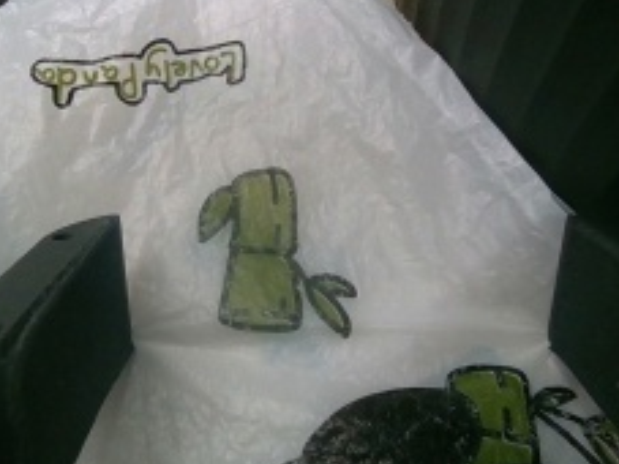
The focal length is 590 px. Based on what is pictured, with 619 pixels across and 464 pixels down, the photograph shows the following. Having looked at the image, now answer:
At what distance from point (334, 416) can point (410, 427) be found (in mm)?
11

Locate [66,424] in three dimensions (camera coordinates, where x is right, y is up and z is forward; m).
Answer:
(-0.030, -0.024, 0.072)

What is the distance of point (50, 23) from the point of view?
0.411 feet

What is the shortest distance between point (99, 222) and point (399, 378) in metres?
0.050

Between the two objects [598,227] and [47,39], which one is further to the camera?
[47,39]

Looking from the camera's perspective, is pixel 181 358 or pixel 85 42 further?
pixel 85 42

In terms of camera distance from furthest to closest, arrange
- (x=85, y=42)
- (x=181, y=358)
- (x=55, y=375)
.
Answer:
(x=85, y=42) > (x=181, y=358) > (x=55, y=375)

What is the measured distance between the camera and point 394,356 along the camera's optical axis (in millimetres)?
90

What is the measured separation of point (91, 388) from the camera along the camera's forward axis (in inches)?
3.05

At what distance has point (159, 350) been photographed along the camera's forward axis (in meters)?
0.091

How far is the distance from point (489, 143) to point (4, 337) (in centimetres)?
9.1

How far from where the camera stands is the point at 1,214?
10.2 centimetres

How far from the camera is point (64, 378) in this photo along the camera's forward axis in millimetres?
71

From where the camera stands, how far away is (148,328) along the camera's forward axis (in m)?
0.093

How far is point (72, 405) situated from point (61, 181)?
5.1 cm

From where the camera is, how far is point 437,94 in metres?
0.120

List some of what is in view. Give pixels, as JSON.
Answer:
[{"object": "bag", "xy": [252, 162]}]

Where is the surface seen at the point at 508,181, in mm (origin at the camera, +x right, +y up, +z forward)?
(37, 10, 113)
